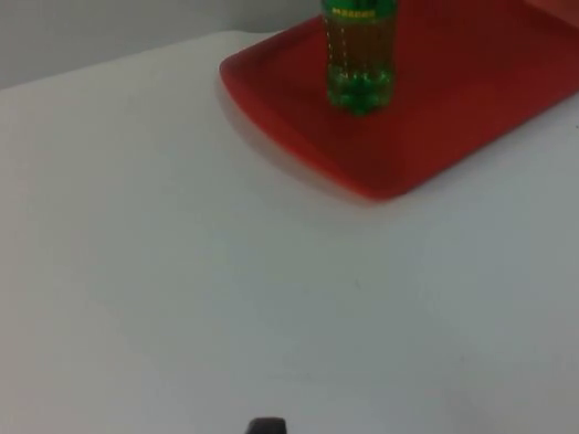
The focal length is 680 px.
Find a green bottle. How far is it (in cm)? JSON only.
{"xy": [360, 27], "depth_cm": 56.4}
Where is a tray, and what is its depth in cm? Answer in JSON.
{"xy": [483, 65], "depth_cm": 67.1}
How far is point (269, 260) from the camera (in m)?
0.527
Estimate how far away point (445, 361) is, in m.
0.456
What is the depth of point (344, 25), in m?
0.567
